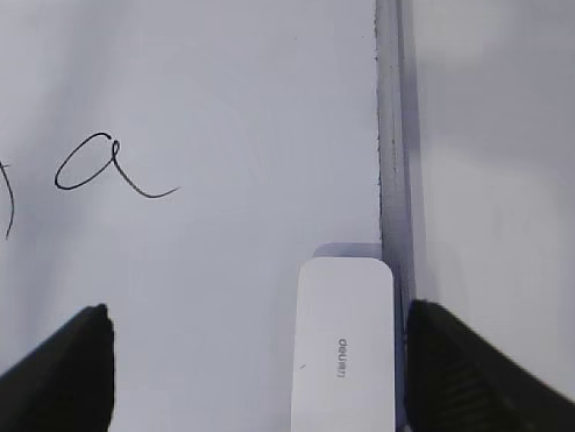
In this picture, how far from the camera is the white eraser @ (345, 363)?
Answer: 0.344 m.
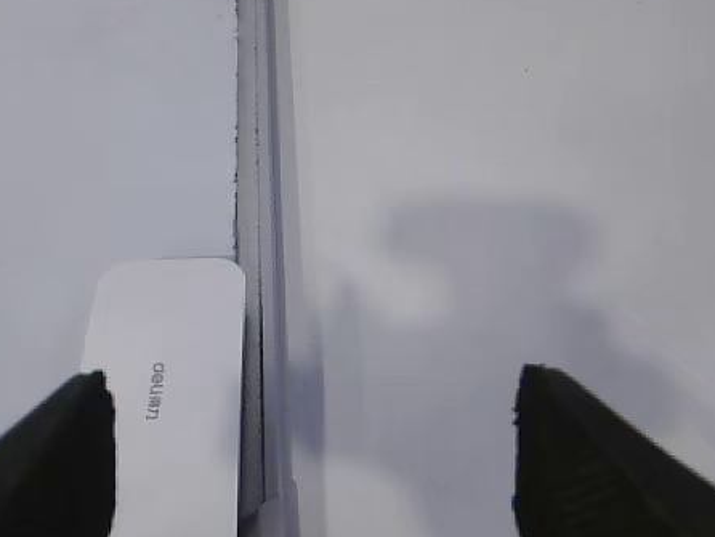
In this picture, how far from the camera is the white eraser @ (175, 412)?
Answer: 0.279 m.
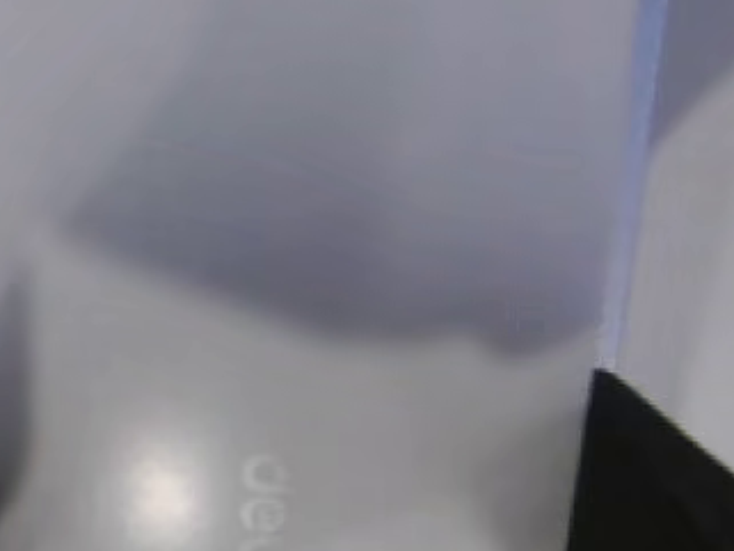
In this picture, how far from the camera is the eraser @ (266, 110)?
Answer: 0.095 m.
